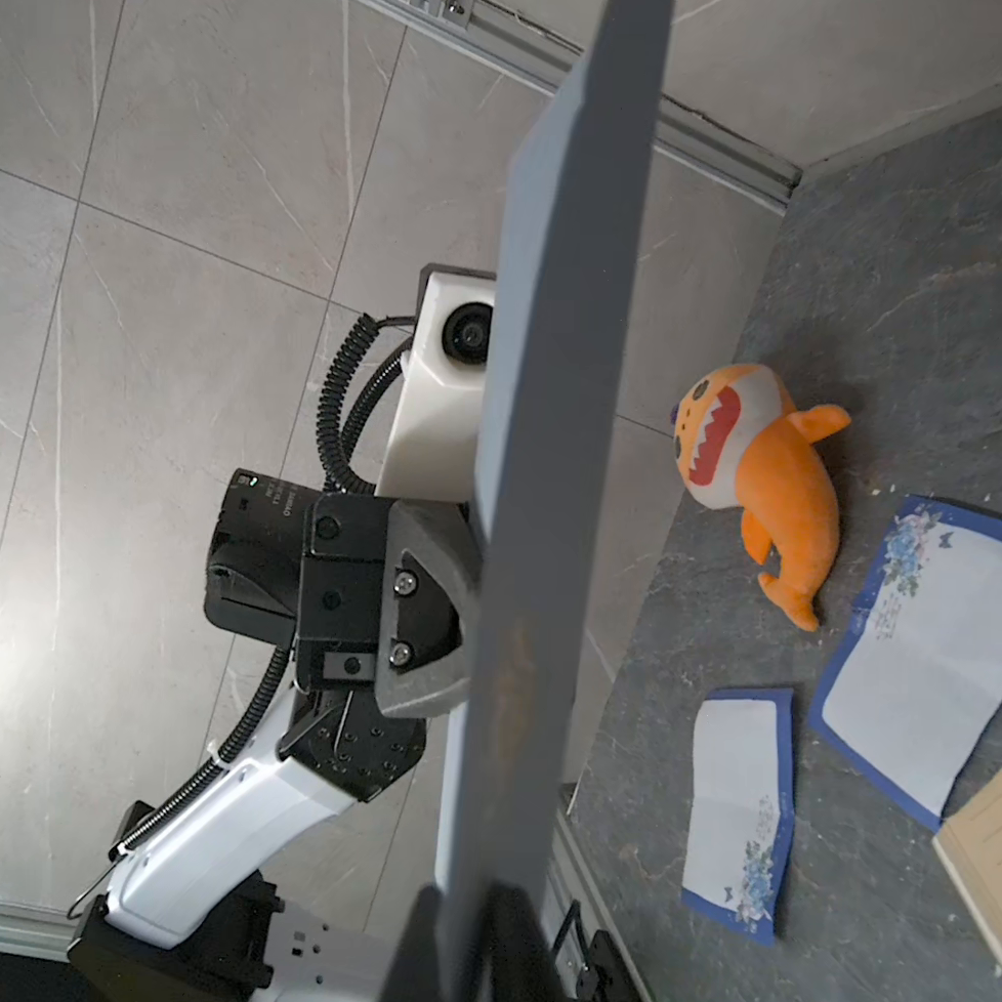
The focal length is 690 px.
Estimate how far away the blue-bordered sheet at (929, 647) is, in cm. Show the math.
Real size ~ 17.1 cm
Opposite edges: (863, 772), (999, 518)
Size in the image = sqrt((999 - 863)**2 + (772 - 518)**2) = 288 px
Distance = focal length * real size / size in the image = 690 * 17.1 / 288 = 41.0 cm
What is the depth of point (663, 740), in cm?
67.5
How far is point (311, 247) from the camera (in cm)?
69.8
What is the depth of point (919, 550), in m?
0.455
